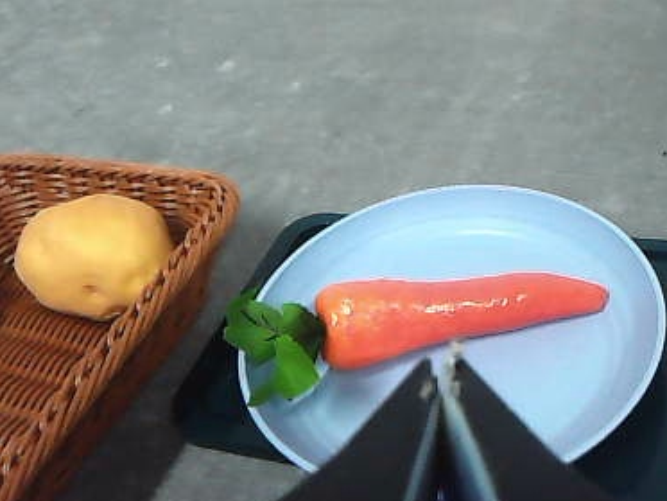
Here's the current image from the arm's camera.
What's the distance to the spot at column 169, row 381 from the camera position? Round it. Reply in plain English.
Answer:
Looks like 43 cm.
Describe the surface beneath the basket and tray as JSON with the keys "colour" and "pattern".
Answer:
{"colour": "grey", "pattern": "mottled"}
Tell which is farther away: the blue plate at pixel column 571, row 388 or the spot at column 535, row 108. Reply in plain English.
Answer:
The spot at column 535, row 108 sits farther back.
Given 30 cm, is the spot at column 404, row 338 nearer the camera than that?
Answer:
No.
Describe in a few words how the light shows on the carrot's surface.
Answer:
Bright, glossy highlights
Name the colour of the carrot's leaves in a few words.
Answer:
Green
